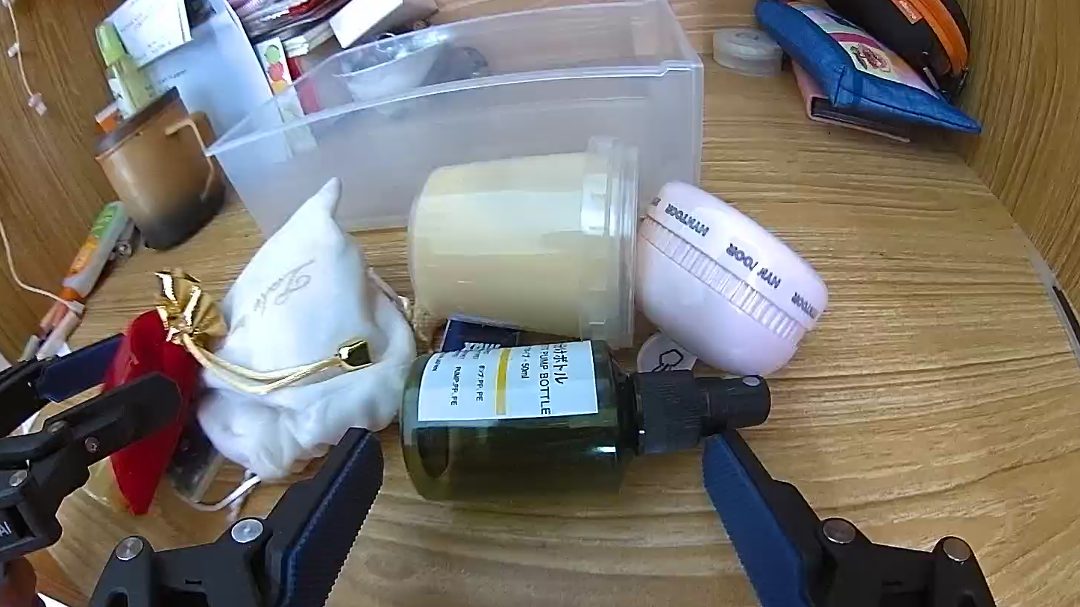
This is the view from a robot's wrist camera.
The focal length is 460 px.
Give your best guess for how wide the green pump bottle at pixel 524,420 is. (Unit: mm) A rough figure will do. Answer: 36
Give an estimate of the distance between the white cloth bag at pixel 305,296 and the blue pouch at pixel 855,71. (Unit: mm) A rough figure will do. Answer: 303
The brown mug at pixel 159,202 or the blue pouch at pixel 855,71: which one is nearer the camera? Answer: blue pouch
Which sits closer to the camera, the green pump bottle at pixel 524,420 or the white cloth bag at pixel 305,296, in this frame? Answer: green pump bottle
